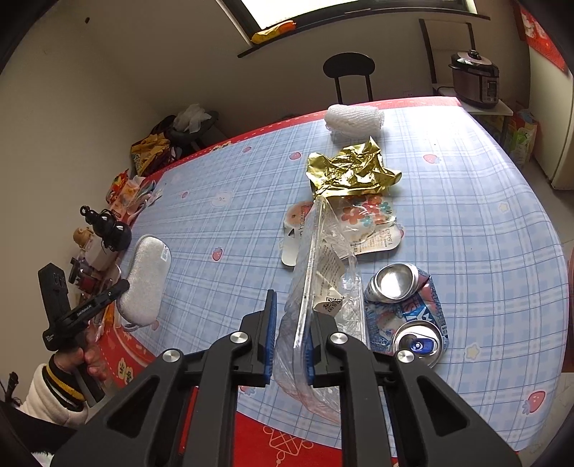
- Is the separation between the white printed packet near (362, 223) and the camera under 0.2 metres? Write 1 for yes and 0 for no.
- 0
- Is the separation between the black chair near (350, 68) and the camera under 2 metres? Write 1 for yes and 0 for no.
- 1
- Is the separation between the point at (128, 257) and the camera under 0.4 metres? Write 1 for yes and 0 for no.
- 0
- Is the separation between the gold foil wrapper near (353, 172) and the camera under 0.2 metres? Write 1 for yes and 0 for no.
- 0
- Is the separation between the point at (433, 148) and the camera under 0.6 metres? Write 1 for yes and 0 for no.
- 1
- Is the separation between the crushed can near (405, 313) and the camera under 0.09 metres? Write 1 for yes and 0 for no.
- 0
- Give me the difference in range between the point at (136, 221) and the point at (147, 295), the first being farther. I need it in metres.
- approx. 0.426 metres
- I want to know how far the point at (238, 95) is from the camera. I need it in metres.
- approx. 1.139 metres
